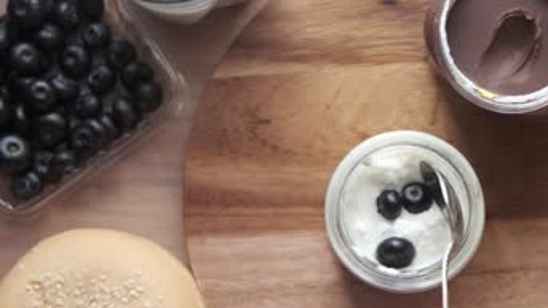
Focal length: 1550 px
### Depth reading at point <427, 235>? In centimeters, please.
72.2 centimetres

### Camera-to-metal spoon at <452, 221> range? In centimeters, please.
72.2 centimetres

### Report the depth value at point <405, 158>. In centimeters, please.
72.9 centimetres

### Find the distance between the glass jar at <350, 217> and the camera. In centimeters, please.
72.6 centimetres

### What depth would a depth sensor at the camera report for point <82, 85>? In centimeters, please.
76.5 centimetres

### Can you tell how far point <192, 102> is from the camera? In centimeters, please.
77.5 centimetres

